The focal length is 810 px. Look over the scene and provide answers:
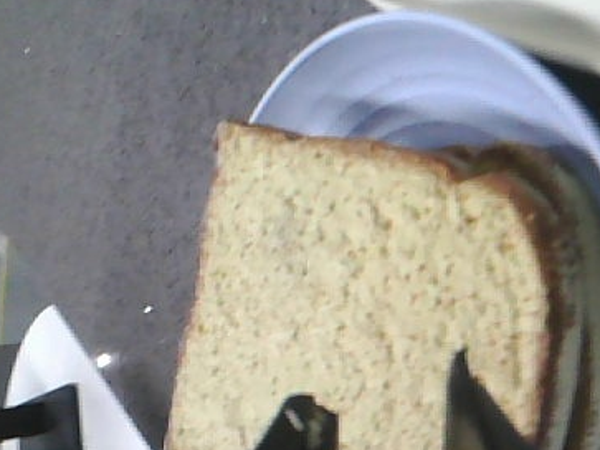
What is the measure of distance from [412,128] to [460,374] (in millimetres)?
143

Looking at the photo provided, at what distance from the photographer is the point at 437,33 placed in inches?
9.15

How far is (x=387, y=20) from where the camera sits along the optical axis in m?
0.242

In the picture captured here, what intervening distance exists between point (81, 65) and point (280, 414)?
0.465 m

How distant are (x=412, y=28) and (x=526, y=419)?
0.119 m

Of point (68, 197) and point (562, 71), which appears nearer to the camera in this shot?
point (562, 71)

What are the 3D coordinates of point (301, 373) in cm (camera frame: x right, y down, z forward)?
(0.1, 4.3, 23.7)

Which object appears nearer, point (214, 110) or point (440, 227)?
point (440, 227)

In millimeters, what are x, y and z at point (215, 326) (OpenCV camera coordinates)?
(-27, 33, 269)

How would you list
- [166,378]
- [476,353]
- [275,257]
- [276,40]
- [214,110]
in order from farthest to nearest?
[166,378] > [214,110] > [276,40] > [275,257] > [476,353]

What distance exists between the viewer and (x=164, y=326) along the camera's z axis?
44.1 centimetres

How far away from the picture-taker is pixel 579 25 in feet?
0.711

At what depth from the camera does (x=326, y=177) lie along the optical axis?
9.27 inches

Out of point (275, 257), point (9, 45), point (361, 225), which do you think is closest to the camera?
point (361, 225)

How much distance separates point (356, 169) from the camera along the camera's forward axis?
0.743 feet

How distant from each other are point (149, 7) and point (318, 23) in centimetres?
15.9

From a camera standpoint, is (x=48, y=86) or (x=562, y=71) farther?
(x=48, y=86)

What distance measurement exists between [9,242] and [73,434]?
357mm

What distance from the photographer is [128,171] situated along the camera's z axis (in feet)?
1.562

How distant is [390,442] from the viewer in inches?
8.33

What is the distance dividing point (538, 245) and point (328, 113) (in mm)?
127

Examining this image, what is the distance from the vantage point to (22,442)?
108.4cm

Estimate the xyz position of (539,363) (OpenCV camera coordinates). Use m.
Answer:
(0.055, 0.032, 0.182)
